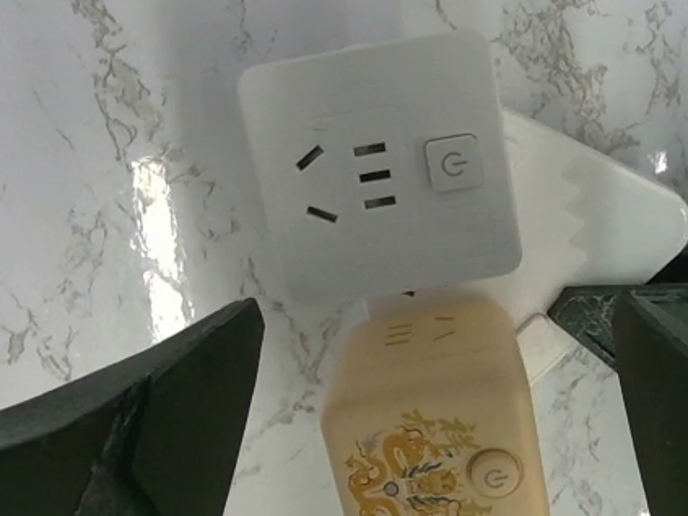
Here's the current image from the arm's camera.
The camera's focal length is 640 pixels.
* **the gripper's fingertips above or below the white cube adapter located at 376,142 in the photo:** below
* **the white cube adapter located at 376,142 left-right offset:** left by 1.4 cm
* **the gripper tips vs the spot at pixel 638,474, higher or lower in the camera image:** higher
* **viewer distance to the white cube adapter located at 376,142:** 15.4 cm
